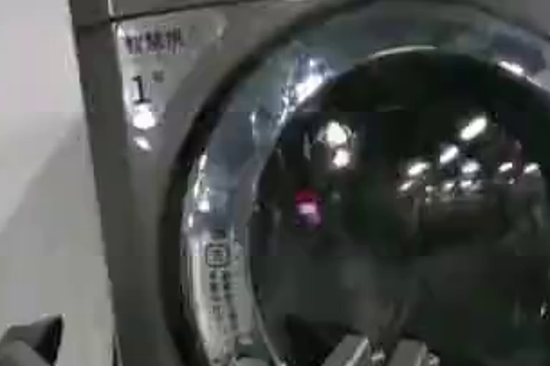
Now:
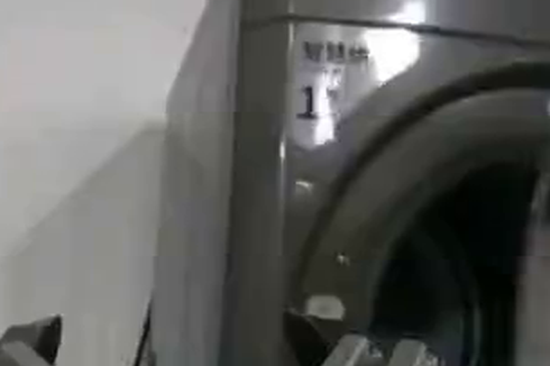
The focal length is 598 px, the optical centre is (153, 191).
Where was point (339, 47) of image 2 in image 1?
[156, 35]
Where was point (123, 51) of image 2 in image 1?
[37, 56]
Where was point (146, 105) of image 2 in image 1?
[62, 103]
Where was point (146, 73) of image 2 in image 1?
[63, 71]
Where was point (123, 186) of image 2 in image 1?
[65, 180]
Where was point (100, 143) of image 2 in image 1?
[35, 146]
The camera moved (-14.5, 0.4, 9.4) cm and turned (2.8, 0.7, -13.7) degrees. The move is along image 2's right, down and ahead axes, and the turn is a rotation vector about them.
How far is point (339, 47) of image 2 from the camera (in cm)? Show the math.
Match in image 1: (156, 35)
Lens distortion: small
Corrected for the turn = (156, 35) rotated by (-2.8, -0.7, 13.7) degrees = (182, 70)
Disparity in x = 182 - 339 = -157 px
Pixels from centre = 182 - 153 = 29 px
Depth = (focal length * move right - pixels from centre * move ahead) / disparity = (598 * (-14.5) - 29 * 9.4) / (-157) = (-8671 - 272.6) / (-157) = -8943.6 / (-157) = 57.0 cm
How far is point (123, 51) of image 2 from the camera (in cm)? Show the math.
Match in image 1: (37, 56)
Lens distortion: small
Corrected for the turn = (37, 56) rotated by (-2.8, -0.7, 13.7) degrees = (62, 62)
Disparity in x = 62 - 123 = -61 px
Pixels from centre = 62 - 153 = -91 px
Depth = (focal length * move right - pixels from centre * move ahead) / disparity = (598 * (-14.5) - (-91) * 9.4) / (-61) = (-8671 - (-855.4)) / (-61) = -7815.6 / (-61) = 128.1 cm
